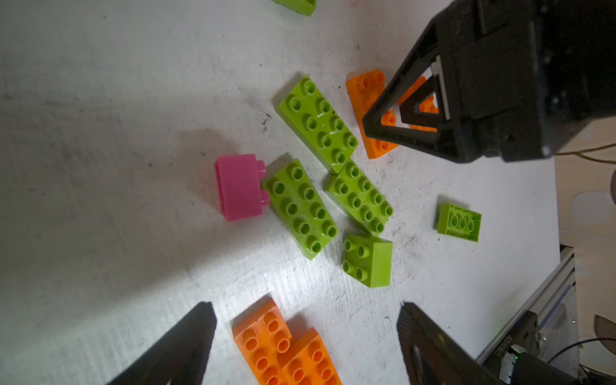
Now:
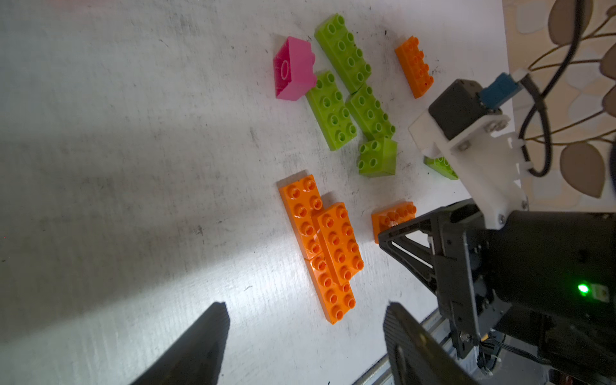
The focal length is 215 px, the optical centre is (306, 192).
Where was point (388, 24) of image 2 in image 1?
[384, 61]
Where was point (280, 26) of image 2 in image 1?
[223, 112]
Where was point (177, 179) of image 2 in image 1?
[80, 369]
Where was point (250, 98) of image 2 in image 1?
[182, 225]
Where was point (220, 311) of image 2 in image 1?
on the gripper
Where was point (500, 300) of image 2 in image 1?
moved
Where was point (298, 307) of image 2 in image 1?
out of view
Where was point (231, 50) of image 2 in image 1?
[148, 170]
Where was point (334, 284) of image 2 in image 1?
out of view
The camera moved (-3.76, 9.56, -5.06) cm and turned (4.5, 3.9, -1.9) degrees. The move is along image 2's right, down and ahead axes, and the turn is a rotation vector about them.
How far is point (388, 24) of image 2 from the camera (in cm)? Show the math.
Same point in image 1: (384, 61)
Lens distortion: small, but non-square pixels can throw off triangulation
Depth ≈ 25.6 cm
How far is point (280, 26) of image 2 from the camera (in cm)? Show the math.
Same point in image 1: (223, 112)
Lens distortion: small, but non-square pixels can throw off triangulation
Depth ≈ 18.5 cm
